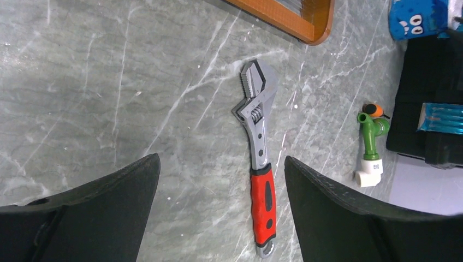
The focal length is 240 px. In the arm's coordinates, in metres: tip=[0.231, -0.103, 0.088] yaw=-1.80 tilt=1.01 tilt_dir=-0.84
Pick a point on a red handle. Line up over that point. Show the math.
Red handle: at (262, 185)
Going straight down, the gripper lands at: (163, 143)
Offset right in the image ≈ 0.118 m
Offset up in the image ≈ -0.061 m
Image right, in the arm's axes = (cos(yaw), sin(yaw)) = (cos(-1.80), sin(-1.80)) = (-0.227, -0.974)
Image up, in the arm's axes = (-sin(yaw), cos(yaw)) = (0.974, -0.227)
Move = offset right × image right + offset up × image up = 0.118 × (-0.227, -0.974) + (-0.061) × (0.974, -0.227) = (-0.086, -0.101) m
Goal = tip + move = (0.231, -0.103) + (-0.086, -0.101) = (0.145, -0.204) m
Length of the move = √((-0.086)² + (-0.101)²) = 0.133 m
Already lined up (within 0.02 m)? 0.133 ≥ 0.02, so no
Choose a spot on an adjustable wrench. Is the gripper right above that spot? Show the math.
Adjustable wrench: at (251, 111)
Going straight down, the gripper lands at: (163, 143)
Offset right in the image ≈ 0.094 m
Offset up in the image ≈ 0.028 m
Image right, in the arm's axes = (cos(yaw), sin(yaw)) = (cos(-1.80), sin(-1.80)) = (-0.227, -0.974)
Image up, in the arm's axes = (-sin(yaw), cos(yaw)) = (0.974, -0.227)
Move = offset right × image right + offset up × image up = 0.094 × (-0.227, -0.974) + 0.028 × (0.974, -0.227) = (0.006, -0.098) m
Goal = tip + move = (0.231, -0.103) + (0.006, -0.098) = (0.237, -0.201) m
Length of the move = √(0.006² + (-0.098)²) = 0.098 m
Lined up (within 0.02 m)? 0.098 ≥ 0.02, so no
